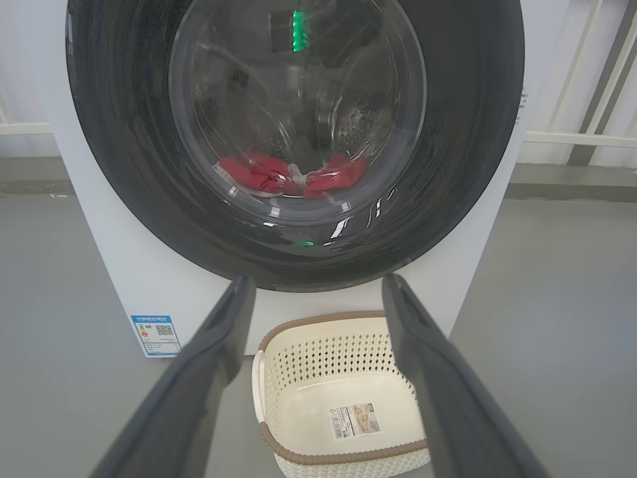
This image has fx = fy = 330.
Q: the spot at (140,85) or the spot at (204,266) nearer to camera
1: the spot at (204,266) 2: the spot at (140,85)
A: 2: the spot at (140,85)
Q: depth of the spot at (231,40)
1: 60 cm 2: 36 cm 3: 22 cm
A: 2: 36 cm
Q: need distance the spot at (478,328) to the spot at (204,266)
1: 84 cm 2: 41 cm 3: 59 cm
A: 3: 59 cm
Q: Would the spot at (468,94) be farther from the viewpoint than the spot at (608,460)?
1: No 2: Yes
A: 1: No
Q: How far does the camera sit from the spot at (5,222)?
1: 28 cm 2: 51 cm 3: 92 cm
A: 3: 92 cm
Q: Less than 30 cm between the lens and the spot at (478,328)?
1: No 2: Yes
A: 1: No
